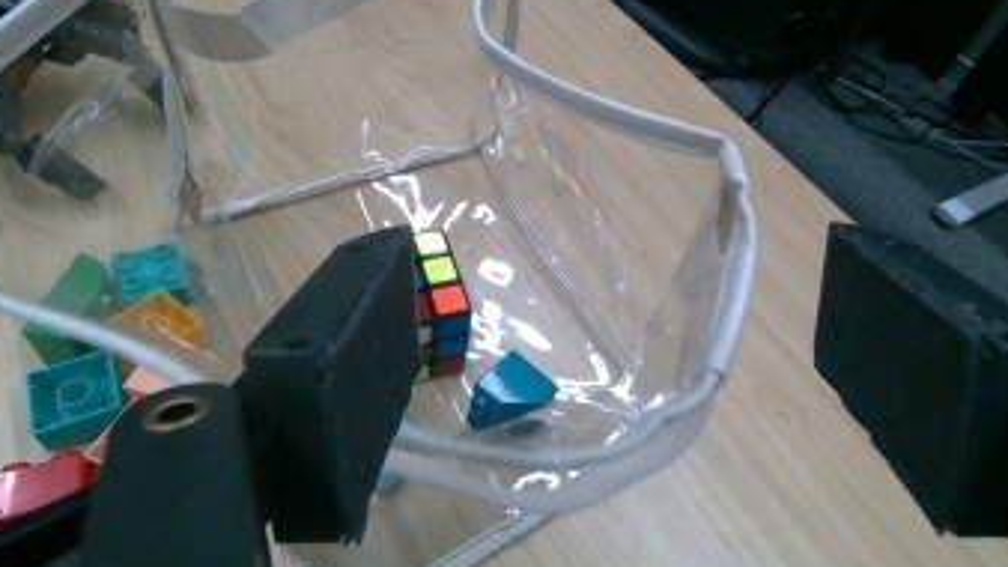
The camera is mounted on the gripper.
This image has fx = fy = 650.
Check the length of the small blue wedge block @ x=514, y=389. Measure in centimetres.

4.4

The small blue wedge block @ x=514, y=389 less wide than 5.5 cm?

yes

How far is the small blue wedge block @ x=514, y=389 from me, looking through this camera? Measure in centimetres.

31.5

